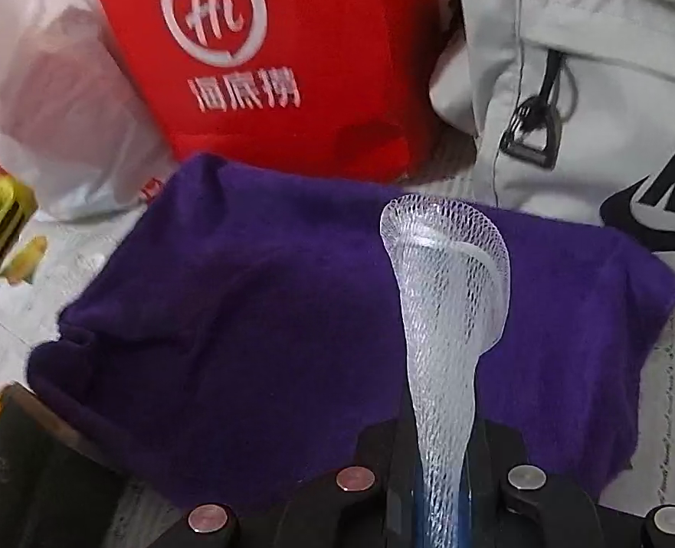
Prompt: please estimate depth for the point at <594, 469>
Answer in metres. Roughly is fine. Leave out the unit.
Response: 0.16

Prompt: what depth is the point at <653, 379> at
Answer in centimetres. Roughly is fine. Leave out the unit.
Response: 20

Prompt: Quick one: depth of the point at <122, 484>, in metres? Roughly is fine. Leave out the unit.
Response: 0.24

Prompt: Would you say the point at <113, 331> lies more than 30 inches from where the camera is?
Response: nope

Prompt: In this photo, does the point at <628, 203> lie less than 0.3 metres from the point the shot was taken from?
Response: yep

